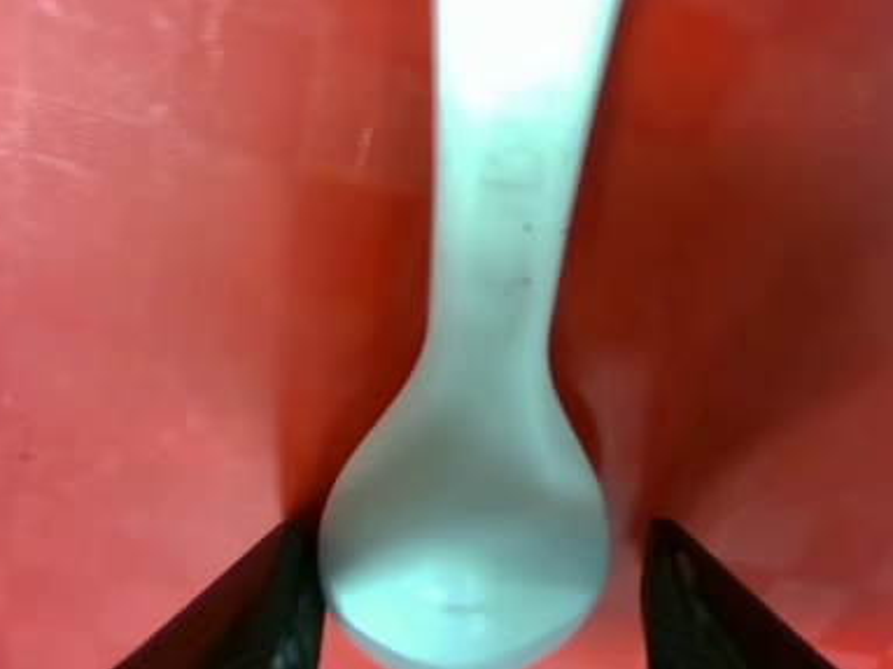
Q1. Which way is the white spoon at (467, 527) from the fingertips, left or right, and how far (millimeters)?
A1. Laterally, the white spoon at (467, 527) lies away from the gripper tips by 1 millimetre to the left.

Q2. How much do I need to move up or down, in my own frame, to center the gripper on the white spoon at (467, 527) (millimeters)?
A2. In the gripper frame, the vertical correction needed to align with the white spoon at (467, 527) is 12 millimetres up.

